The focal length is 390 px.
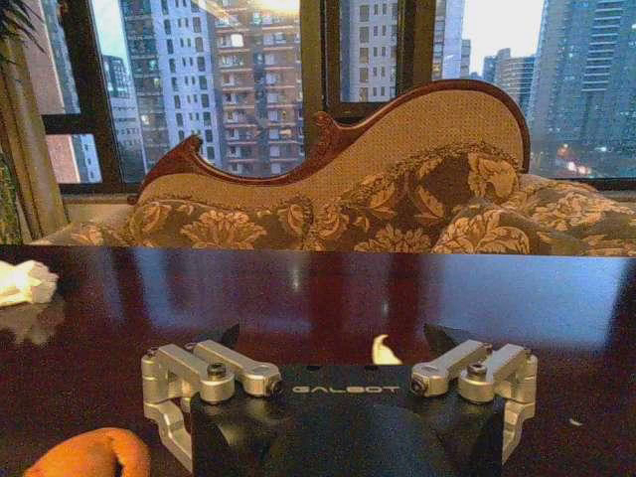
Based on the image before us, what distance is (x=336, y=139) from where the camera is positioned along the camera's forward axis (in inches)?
60.86

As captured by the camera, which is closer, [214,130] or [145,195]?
[145,195]

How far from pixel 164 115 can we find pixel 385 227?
1.717 meters

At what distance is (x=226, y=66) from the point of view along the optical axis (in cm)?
222.9

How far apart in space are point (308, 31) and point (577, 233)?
177.5 cm

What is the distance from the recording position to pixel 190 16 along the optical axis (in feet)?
7.096

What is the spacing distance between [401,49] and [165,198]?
1444mm

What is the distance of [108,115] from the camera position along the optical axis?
2382 mm

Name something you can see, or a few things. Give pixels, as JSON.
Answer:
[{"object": "wrapper", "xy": [28, 283]}]

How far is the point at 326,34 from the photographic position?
210.3 cm

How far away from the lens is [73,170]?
2.527m

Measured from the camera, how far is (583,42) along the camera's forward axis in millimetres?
1962

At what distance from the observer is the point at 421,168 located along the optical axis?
4.133 feet

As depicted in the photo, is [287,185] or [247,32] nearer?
[287,185]

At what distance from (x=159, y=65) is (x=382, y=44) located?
4.204ft

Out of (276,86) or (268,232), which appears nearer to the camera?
(268,232)

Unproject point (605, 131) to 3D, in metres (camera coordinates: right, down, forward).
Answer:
(1.547, -0.579, 2.076)

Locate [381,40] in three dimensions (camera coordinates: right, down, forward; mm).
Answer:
(342, -1051, 2043)
